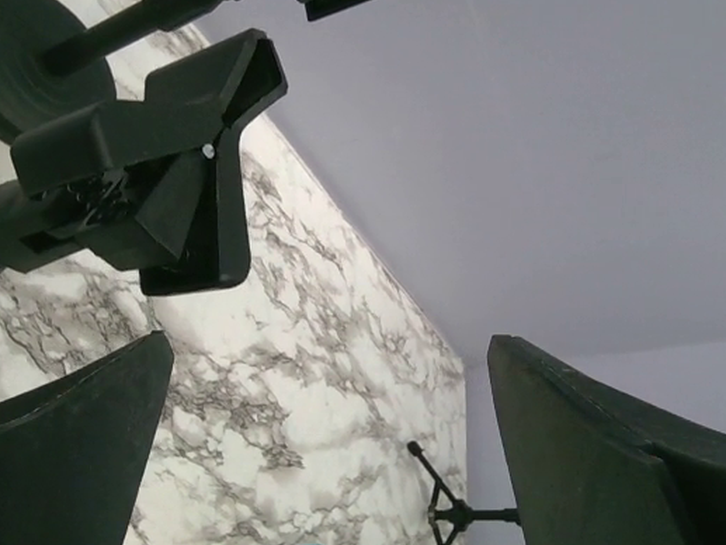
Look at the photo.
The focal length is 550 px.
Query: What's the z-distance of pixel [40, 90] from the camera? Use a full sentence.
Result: Along the camera's viewing axis, pixel [40, 90] is 33.3 centimeters out.
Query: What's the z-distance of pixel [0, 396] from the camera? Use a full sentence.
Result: Along the camera's viewing axis, pixel [0, 396] is 29.5 centimeters out.
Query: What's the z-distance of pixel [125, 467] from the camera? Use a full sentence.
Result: Along the camera's viewing axis, pixel [125, 467] is 11.8 centimeters out.
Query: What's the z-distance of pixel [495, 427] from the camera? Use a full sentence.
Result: Along the camera's viewing axis, pixel [495, 427] is 107.6 centimeters out.
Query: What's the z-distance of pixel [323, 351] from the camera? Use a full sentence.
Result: Along the camera's viewing axis, pixel [323, 351] is 62.3 centimeters out.
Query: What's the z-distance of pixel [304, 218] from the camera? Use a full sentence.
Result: Along the camera's viewing axis, pixel [304, 218] is 63.6 centimeters out.
